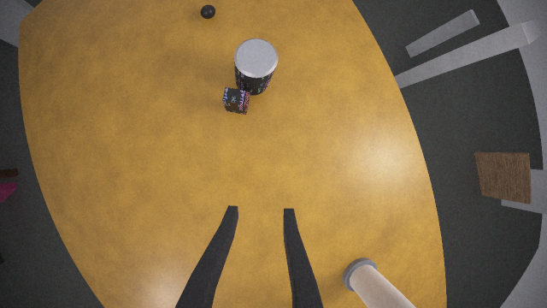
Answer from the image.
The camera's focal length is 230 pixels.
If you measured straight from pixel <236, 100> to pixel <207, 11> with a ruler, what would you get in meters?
0.229
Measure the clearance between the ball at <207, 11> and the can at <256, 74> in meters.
0.132
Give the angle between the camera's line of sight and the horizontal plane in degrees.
82
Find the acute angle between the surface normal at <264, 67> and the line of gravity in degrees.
2
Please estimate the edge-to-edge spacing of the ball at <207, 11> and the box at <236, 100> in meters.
0.185
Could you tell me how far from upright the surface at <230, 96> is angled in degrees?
89
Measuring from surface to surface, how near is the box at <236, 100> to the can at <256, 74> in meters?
0.016
